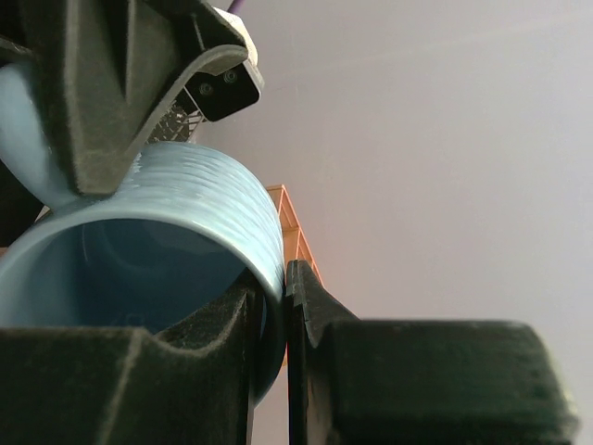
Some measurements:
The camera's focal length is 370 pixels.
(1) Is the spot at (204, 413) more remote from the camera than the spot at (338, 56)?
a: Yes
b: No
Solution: b
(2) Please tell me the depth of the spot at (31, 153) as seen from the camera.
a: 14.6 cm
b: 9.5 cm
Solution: b
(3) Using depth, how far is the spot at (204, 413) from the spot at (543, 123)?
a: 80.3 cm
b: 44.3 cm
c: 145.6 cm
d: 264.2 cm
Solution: a
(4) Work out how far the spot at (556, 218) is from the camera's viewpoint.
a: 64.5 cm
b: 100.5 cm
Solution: a
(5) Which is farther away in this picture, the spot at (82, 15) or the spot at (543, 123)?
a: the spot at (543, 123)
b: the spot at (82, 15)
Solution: a
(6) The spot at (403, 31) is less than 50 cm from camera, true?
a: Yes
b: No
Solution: b
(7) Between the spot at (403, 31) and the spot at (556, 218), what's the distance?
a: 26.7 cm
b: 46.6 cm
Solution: b
